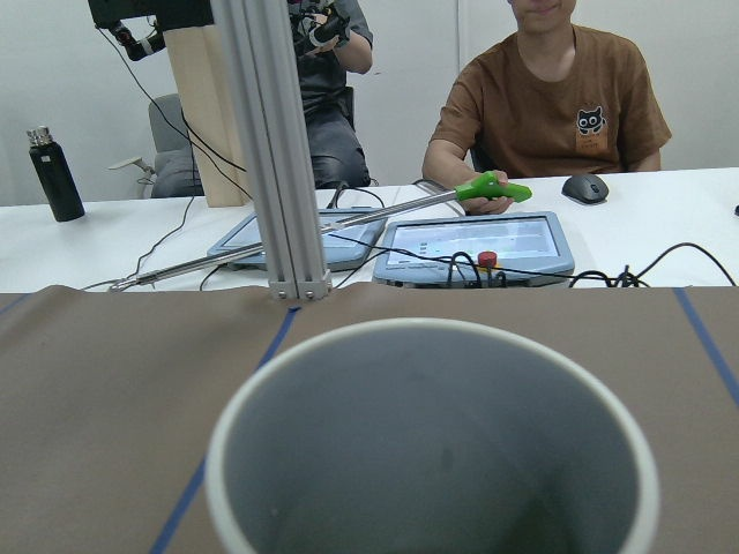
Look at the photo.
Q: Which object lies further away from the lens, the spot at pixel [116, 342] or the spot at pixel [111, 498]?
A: The spot at pixel [116, 342]
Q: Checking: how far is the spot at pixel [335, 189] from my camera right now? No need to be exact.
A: 129 centimetres
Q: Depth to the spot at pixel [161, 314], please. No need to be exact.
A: 63 centimetres
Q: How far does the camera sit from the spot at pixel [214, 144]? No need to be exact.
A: 123 centimetres
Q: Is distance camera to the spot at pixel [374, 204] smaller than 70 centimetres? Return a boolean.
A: False
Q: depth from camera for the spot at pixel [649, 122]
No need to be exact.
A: 131 centimetres
